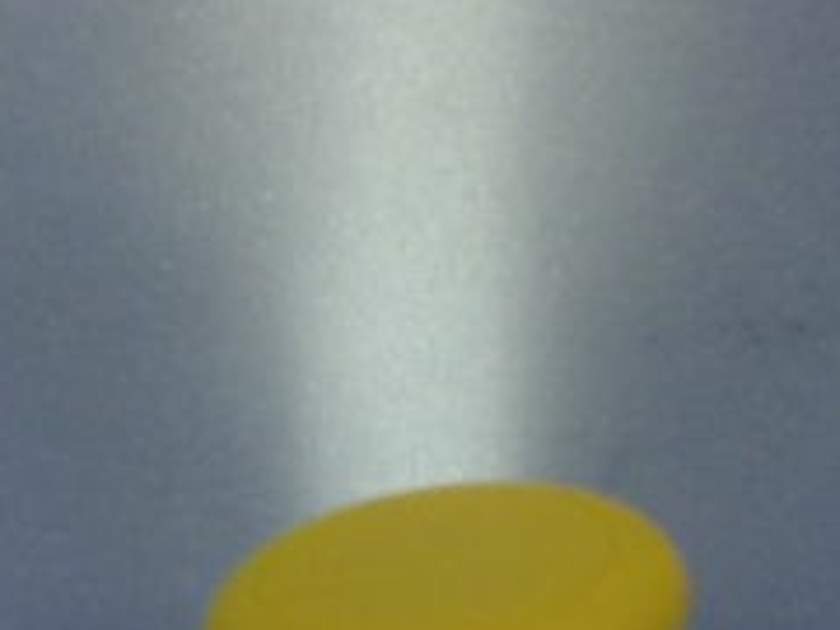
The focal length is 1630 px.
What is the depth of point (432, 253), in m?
0.180
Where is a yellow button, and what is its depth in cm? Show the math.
Pixel: (477, 614)
Edge pixels: (208, 621), (684, 621)
Size in pixels = 684 − 208 = 476 px
Physical size ≈ 4.1 cm
Depth = focal length × physical size / size in pixels = 1630 × 4.1 / 476 = 14.0 cm
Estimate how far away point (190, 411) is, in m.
0.185
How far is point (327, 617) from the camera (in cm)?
13.7
